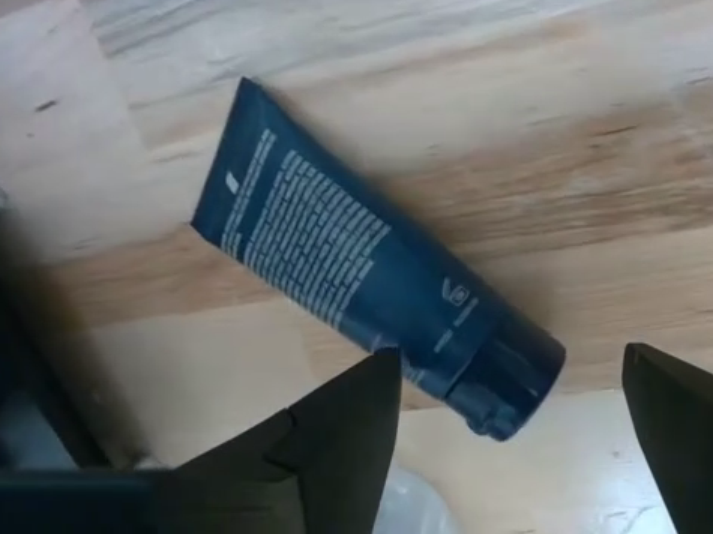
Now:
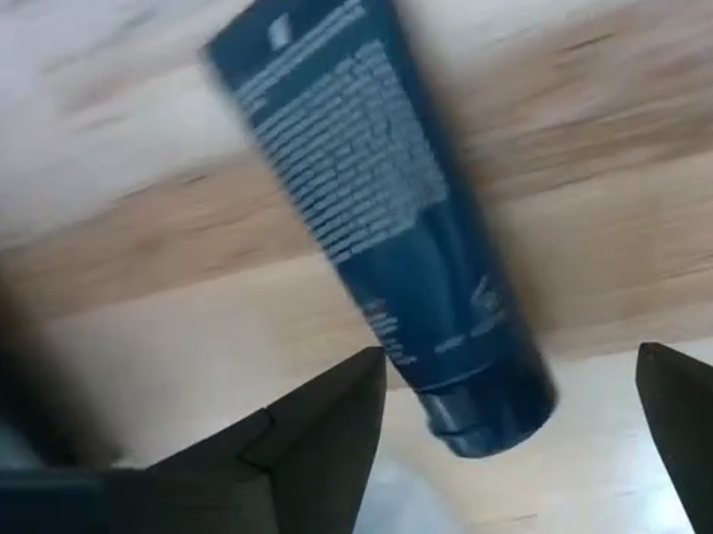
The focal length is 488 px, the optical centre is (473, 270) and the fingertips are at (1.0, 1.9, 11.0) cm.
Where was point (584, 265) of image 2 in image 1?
[590, 312]
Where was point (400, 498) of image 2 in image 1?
[414, 507]
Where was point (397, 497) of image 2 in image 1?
[411, 506]
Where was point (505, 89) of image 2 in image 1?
[542, 161]
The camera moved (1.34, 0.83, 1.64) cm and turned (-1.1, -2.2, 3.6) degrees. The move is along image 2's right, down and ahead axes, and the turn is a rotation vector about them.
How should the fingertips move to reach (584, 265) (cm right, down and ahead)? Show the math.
In image 1: (590, 312)
Lens distortion: small
Corrected for the turn = (590, 312) rotated by (1.1, 2.2, -3.6) degrees = (612, 295)
Parallax in y = 295 - 265 = 30 px
Pixels from centre = 295 - 270 = 25 px
Depth = (focal length × move down - pixels from centre × move ahead) / parallax = (488 × 0.83 - 25 × 1.64) / 30 = (405.04 - 41) / 30 = 364.04 / 30 = 12.1 cm
Right of the camera = (x - centre x) × depth / focal length = (584 - 473) × 12.1 / 488 = 2.8 cm
Down from the camera = (y - centre y) × depth / focal length = (265 - 270) × 12.1 / 488 = -0.1 cm
From the fingertips = (right, down, depth) - fingertips = (2.8, -0.1, 12.1) - (1.0, 1.9, 11.0) = (1.8, -2.0, 1.1) cm
Between the fingers? no
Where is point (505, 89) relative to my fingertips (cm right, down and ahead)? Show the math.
In image 1: (542, 161)
Lens distortion: small
Corrected for the turn = (542, 161) rotated by (1.1, 2.2, -3.6) degrees = (554, 146)
Parallax in y = 146 - 89 = 57 px
Pixels from centre = 146 - 270 = -124 px
Depth = (focal length × move down - pixels from centre × move ahead) / parallax = (488 × 0.83 - (-124) × 1.64) / 57 = (405.04 - (-203.36)) / 57 = 608.4 / 57 = 10.7 cm
Right of the camera = (x - centre x) × depth / focal length = (505 - 473) × 10.7 / 488 = 0.7 cm
Down from the camera = (y - centre y) × depth / focal length = (89 - 270) × 10.7 / 488 = -4.0 cm
From the fingertips = (right, down, depth) - fingertips = (0.7, -4.0, 10.7) - (1.0, 1.9, 11.0) = (-0.3, -5.9, -0.3) cm
Between the fingers? no
